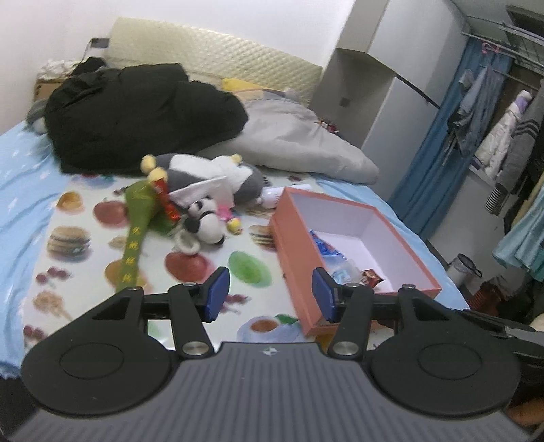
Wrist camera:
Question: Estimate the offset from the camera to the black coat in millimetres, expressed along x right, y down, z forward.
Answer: (-449, -257, 549)

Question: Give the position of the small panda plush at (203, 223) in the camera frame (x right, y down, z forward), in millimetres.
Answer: (-137, 19, 494)

